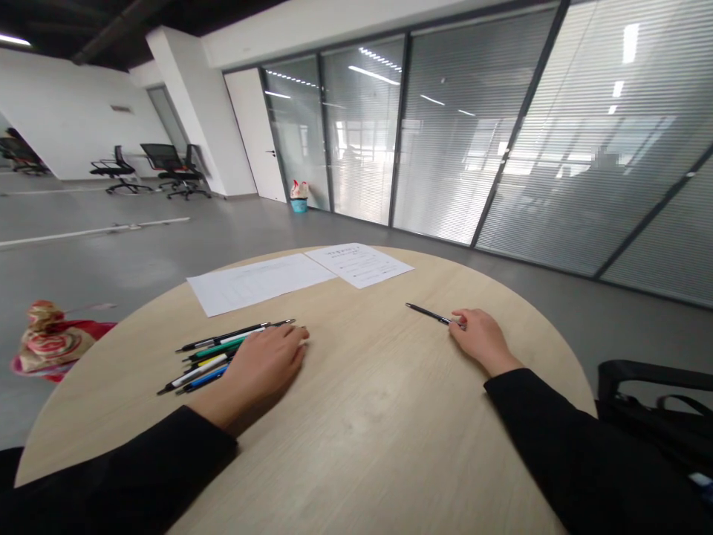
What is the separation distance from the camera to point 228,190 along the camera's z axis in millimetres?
5340

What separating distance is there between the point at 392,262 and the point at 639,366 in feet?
2.340

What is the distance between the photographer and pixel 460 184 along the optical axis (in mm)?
5069

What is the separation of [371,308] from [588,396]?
1.325 feet

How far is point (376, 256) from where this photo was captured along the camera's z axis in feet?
2.534

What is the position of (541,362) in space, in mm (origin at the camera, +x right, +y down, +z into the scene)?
(326, 222, 376)

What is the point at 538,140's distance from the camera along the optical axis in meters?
6.200

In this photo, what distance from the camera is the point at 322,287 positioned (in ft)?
2.019

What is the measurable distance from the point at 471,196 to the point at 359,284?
15.612 feet

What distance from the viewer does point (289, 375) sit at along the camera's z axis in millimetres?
351

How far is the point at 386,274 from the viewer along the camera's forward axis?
667 millimetres

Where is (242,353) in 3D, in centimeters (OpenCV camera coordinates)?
(-15.3, 15.7, 34.9)

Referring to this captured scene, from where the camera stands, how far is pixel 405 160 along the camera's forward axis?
2.670 meters

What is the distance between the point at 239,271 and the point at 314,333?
13.36 inches

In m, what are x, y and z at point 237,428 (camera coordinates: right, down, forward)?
(-0.138, 0.253, 0.300)

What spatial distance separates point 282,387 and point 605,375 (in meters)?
0.759

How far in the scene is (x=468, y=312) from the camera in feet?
1.398
